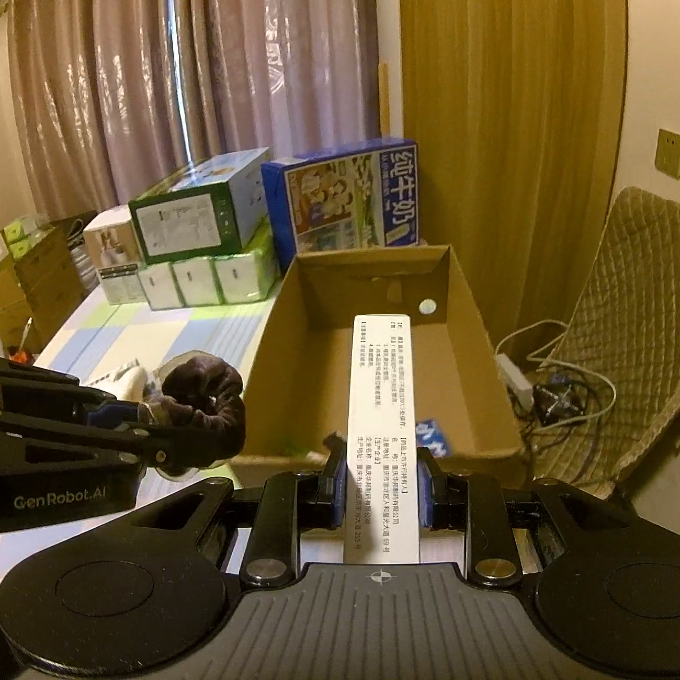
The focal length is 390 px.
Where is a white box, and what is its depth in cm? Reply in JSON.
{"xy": [382, 492], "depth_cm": 12.1}
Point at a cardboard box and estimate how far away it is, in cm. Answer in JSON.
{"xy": [208, 208], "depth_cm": 55.1}
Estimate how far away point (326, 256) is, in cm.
50.5
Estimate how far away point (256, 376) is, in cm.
34.2
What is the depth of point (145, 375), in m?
0.469
